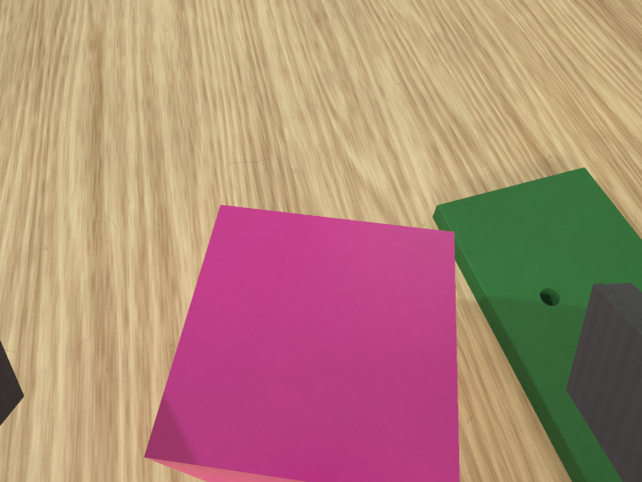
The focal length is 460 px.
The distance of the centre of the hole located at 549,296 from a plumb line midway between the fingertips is 9 centimeters.
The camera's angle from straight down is 31 degrees.
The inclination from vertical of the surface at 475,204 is 90 degrees.
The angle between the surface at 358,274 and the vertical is 90 degrees.
